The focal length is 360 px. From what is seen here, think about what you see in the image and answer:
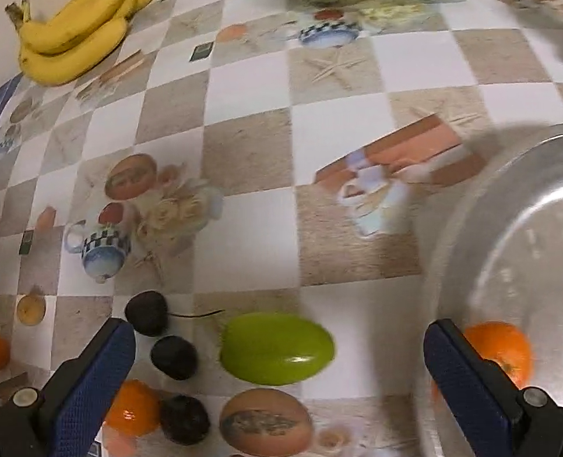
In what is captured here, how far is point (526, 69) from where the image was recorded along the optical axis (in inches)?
7.83

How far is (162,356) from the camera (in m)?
0.181

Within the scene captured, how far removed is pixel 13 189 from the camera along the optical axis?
318 mm

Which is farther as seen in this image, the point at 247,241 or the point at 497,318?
the point at 247,241

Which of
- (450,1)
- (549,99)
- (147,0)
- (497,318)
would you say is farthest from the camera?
(147,0)

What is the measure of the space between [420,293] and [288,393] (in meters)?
0.087

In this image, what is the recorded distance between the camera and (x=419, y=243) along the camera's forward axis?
18.4 centimetres

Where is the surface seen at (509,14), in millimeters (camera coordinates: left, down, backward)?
(-196, -182, -218)

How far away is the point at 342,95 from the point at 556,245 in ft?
0.552

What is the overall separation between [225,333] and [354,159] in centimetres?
12.5

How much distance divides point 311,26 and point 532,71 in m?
0.183

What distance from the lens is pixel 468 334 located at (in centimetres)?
14.0

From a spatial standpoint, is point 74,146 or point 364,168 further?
point 74,146

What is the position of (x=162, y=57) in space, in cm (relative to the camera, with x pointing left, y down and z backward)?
(11.6, -16.7, -30.8)

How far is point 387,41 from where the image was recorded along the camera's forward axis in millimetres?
238

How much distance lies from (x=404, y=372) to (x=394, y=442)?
0.038 meters

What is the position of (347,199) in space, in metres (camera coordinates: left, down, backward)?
(-0.038, -0.016, -0.204)

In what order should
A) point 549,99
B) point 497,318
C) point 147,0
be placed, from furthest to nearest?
point 147,0 → point 549,99 → point 497,318

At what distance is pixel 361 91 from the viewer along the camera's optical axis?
0.227 metres

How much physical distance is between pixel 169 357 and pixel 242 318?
0.051 meters

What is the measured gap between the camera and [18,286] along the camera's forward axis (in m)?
0.265

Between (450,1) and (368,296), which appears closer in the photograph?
(368,296)

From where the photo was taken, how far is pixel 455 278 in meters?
0.152
